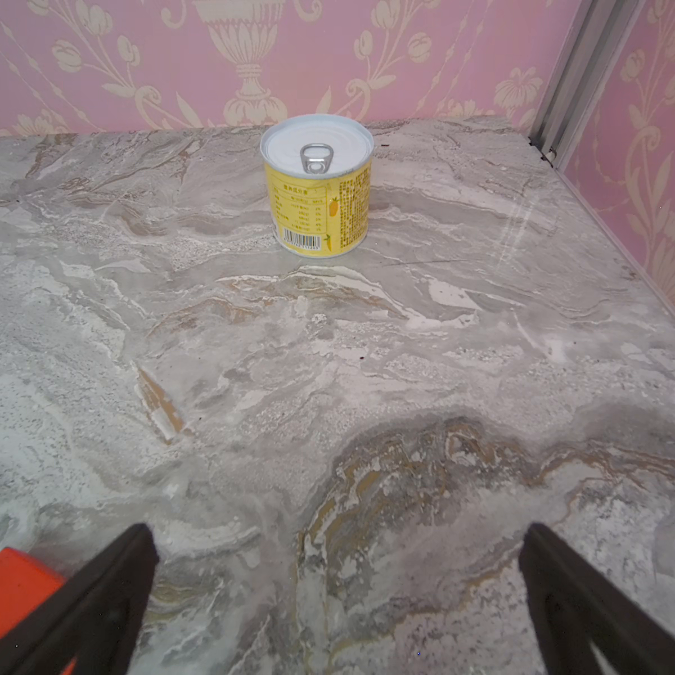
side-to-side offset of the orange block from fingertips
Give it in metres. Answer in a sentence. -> My estimate is 0.118 metres to the left.
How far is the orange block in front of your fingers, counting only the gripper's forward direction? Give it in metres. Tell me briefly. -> Approx. 0.023 metres.
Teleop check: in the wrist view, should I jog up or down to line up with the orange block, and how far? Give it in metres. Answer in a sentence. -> The orange block is 0.053 metres down.
